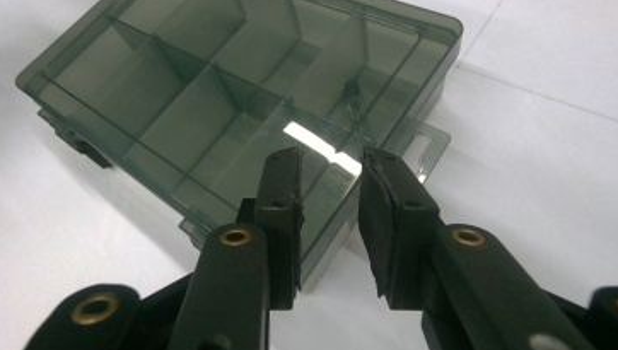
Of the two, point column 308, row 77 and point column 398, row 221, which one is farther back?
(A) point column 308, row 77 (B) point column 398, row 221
A
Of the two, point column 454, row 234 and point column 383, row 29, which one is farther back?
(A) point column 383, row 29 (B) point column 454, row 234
A
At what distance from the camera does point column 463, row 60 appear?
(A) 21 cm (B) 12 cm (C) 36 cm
A
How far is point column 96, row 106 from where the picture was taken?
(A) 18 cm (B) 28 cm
A
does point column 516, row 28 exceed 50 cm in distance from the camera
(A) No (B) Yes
A
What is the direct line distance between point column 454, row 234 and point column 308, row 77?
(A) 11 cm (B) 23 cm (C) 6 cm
A
